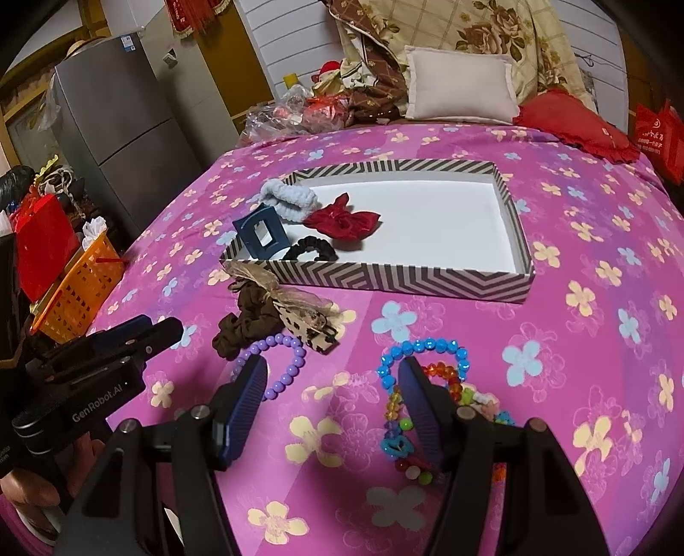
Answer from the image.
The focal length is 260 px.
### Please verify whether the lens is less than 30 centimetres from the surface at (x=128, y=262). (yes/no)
No

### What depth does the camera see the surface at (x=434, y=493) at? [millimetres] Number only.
120

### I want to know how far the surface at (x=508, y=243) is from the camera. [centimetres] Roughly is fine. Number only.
23

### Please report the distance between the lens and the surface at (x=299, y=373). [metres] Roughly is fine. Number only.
0.21

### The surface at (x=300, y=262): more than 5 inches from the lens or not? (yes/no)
Yes

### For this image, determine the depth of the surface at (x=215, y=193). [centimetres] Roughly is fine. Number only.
61

